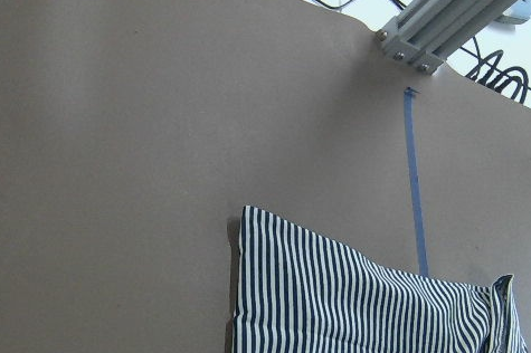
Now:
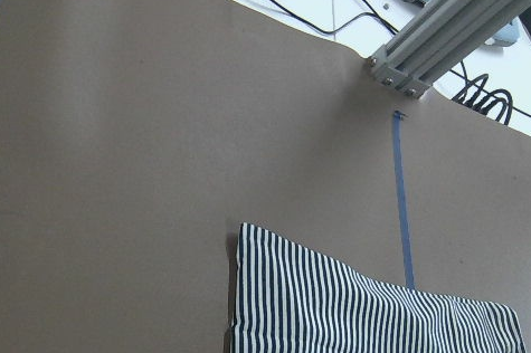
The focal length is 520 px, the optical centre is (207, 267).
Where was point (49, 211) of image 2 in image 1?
[35, 193]
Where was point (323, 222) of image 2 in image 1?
[331, 206]
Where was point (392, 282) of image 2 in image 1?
[405, 269]
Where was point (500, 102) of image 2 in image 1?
[514, 81]
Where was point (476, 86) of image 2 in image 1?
[489, 65]
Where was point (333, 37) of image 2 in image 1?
[340, 11]
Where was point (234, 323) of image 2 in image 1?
[236, 313]
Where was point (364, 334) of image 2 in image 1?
[376, 325]
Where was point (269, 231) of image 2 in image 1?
[274, 215]
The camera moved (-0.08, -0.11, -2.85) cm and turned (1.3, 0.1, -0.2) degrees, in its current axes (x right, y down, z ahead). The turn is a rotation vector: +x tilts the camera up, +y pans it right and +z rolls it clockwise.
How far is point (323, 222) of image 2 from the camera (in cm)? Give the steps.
Same point in image 1: (331, 206)
Lens distortion: small
Without the rotation = (331, 206) rotated by (-1.3, -0.1, 0.2) degrees = (330, 218)
Parallax in x = 330 - 323 = 7 px, too small to triangulate
Depth by eye ≈ 46.3 cm
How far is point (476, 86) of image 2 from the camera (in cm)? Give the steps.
Same point in image 1: (489, 65)
Lens distortion: small
Without the rotation = (489, 65) rotated by (-1.3, -0.1, 0.2) degrees = (486, 80)
Parallax in x = 486 - 476 = 10 px
Pixels from centre = 486 - 207 = 279 px
Depth = (focal length × move right - pixels from centre × move ahead) / parallax = (520 × (-0.08) - 279 × (-2.85)) / 10 = (-41.6 - (-795.15)) / 10 = 753.55 / 10 = 75.4 cm
